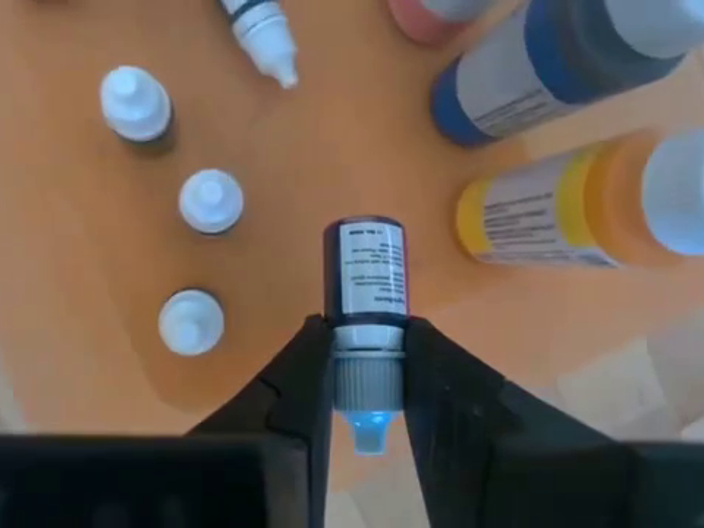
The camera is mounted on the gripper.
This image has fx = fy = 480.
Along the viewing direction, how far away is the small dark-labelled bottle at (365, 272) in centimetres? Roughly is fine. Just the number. 10
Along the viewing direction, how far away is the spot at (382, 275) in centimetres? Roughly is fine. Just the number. 10
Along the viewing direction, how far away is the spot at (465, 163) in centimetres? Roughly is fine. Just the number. 19
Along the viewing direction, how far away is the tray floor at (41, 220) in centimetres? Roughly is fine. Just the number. 15
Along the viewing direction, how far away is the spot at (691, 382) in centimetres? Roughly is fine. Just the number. 22
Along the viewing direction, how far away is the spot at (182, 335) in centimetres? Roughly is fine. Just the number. 13
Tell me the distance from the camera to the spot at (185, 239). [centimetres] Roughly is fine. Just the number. 16
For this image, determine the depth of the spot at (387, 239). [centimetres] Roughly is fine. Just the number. 10
